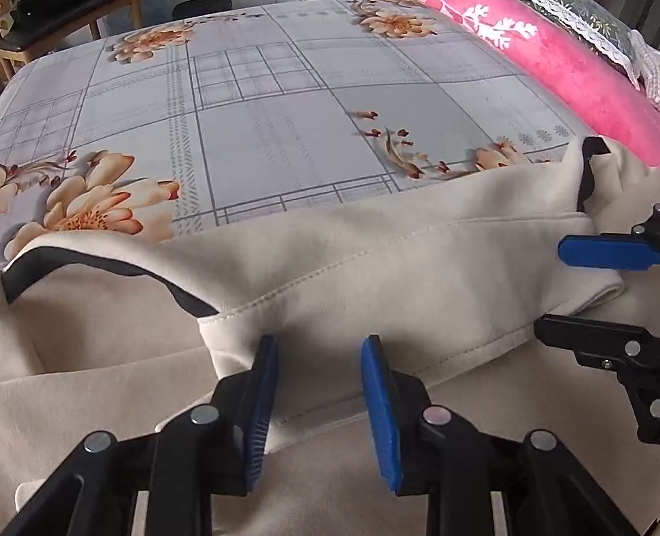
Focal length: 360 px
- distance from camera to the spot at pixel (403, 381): 9 centimetres
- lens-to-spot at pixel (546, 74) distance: 32 centimetres
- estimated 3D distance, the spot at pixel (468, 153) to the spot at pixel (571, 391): 16 centimetres
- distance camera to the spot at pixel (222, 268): 12 centimetres
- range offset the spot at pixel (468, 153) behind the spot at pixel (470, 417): 10 centimetres
